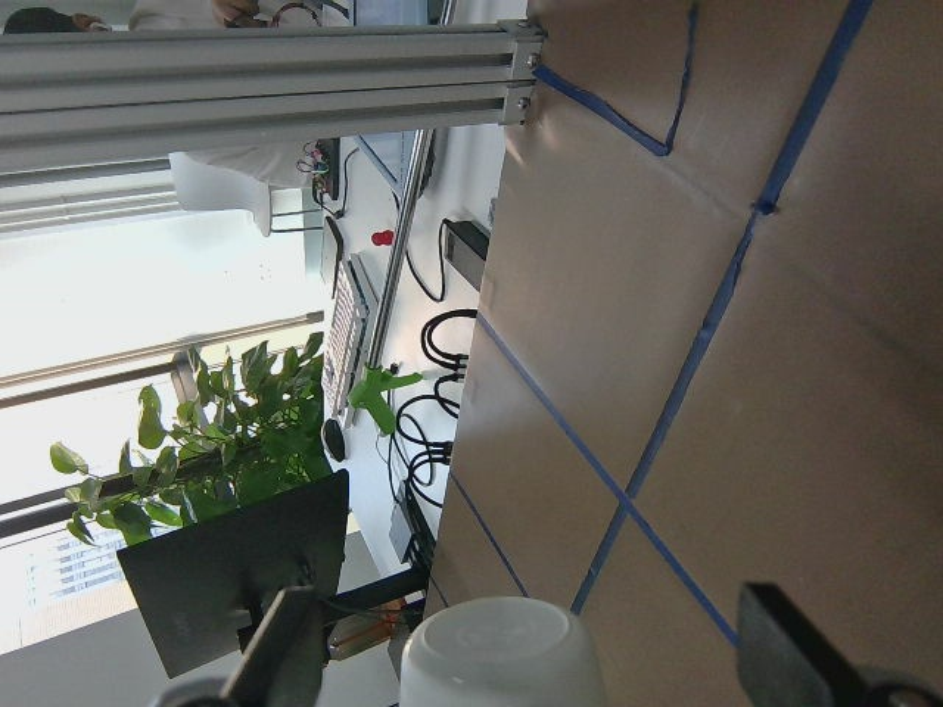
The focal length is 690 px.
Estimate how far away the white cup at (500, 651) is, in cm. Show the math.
Real size ≈ 5.6 cm
Edges: (404, 651), (594, 651)
Apparent size = 594 - 404 = 190 px
Distance from the camera = focal length * real size / apparent size = 690 * 5.6 / 190 = 20.3 cm
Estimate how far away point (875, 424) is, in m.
0.325
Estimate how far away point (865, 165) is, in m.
0.302
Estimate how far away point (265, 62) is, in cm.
39.0
